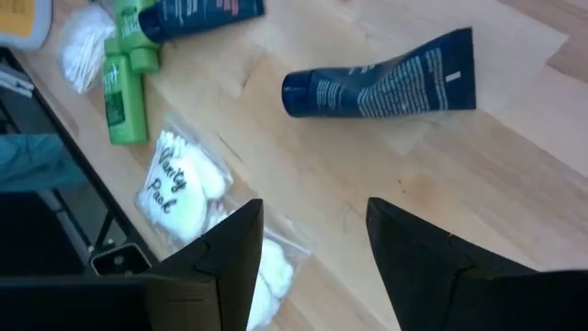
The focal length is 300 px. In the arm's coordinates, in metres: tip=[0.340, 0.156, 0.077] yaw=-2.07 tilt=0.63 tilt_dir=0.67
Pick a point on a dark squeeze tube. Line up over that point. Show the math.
Dark squeeze tube: pixel (387, 74)
Going straight down, the gripper lands at: (389, 182)
Error right in the picture ≈ 0.005 m
Error up in the picture ≈ 0.058 m
Picture right, in the arm's axes = (cos(yaw), sin(yaw)) = (cos(-2.07), sin(-2.07)) = (-0.479, -0.878)
Picture up, in the arm's axes = (-sin(yaw), cos(yaw)) = (0.878, -0.479)
Move = error right × picture right + error up × picture up = 0.005 × (-0.479, -0.878) + 0.058 × (0.878, -0.479) = (0.049, -0.032) m
New position = tip + move = (0.340, 0.156) + (0.049, -0.032) = (0.389, 0.124) m
Distance to move = √(0.049² + (-0.032)²) = 0.059 m
Lined up already (within 0.02 m)? 0.059 ≥ 0.02, so no
